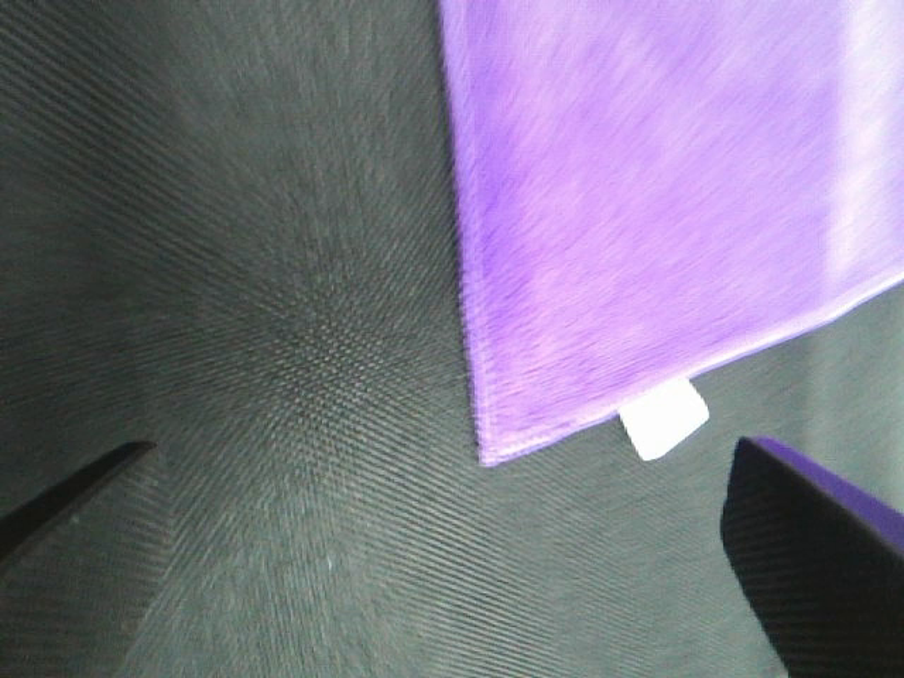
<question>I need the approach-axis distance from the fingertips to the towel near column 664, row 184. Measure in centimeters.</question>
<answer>Around 7.4 cm to go.</answer>
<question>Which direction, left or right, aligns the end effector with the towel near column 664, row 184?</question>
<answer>The towel near column 664, row 184? right.</answer>
